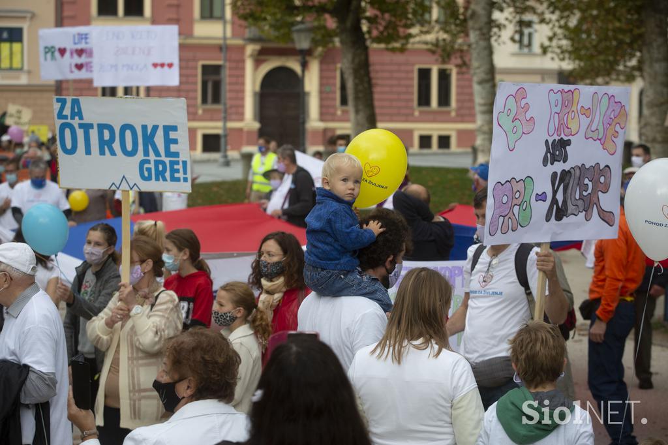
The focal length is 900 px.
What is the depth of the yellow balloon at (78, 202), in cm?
1114.1
